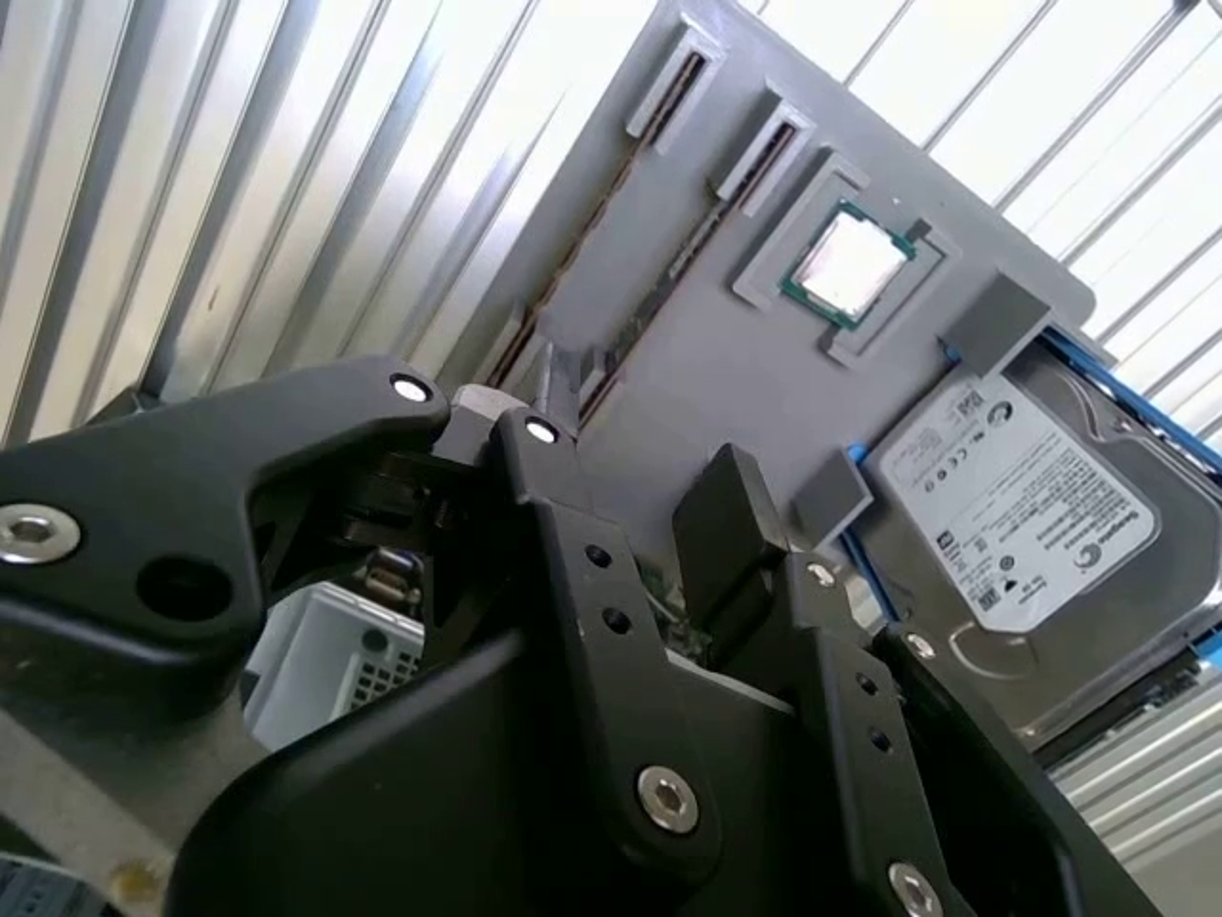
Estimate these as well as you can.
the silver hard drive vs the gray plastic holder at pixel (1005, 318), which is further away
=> gray plastic holder
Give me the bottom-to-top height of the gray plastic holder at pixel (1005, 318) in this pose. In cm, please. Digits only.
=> 3.4
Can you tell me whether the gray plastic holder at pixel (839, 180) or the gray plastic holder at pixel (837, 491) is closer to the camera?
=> gray plastic holder at pixel (839, 180)
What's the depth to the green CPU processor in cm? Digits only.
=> 27.4
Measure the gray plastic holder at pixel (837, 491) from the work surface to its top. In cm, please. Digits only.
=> 3.5
